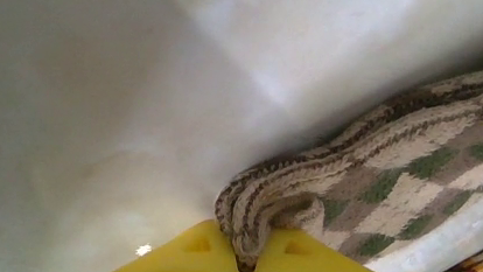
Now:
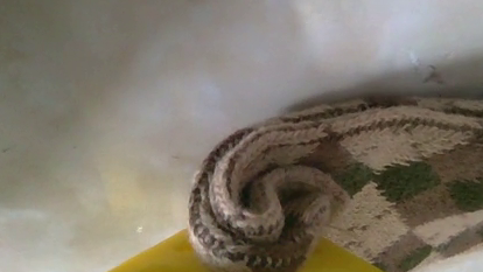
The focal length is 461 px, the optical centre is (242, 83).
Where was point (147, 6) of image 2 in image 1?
[47, 190]
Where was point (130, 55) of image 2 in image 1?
[47, 222]
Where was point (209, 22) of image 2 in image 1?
[106, 180]
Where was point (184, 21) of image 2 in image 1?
[84, 187]
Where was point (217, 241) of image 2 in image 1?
moved
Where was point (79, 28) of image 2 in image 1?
out of view
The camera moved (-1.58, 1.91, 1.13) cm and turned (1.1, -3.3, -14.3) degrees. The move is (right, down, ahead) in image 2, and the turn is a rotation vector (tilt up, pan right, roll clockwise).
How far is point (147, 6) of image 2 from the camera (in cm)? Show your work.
Match in image 1: (47, 190)
Lens distortion: small
Without the rotation = (47, 190) rotated by (-1.1, 3.3, 14.3) degrees = (56, 149)
Shift in y = 149 - 6 = 143 px
Pixels from centre = 149 - 83 = 66 px
Depth = (focal length × move down - pixels from centre × move ahead) / shift = (461 × 1.91 - 66 × 1.13) / 143 = (880.51 - 74.58) / 143 = 805.93 / 143 = 5.6 cm
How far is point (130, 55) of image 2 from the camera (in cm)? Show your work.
Match in image 1: (47, 222)
Lens distortion: small
Without the rotation = (47, 222) rotated by (-1.1, 3.3, 14.3) degrees = (48, 180)
Shift in y = 180 - 55 = 125 px
Pixels from centre = 180 - 83 = 97 px
Depth = (focal length × move down - pixels from centre × move ahead) / shift = (461 × 1.91 - 97 × 1.13) / 125 = (880.51 - 109.61) / 125 = 770.9 / 125 = 6.2 cm
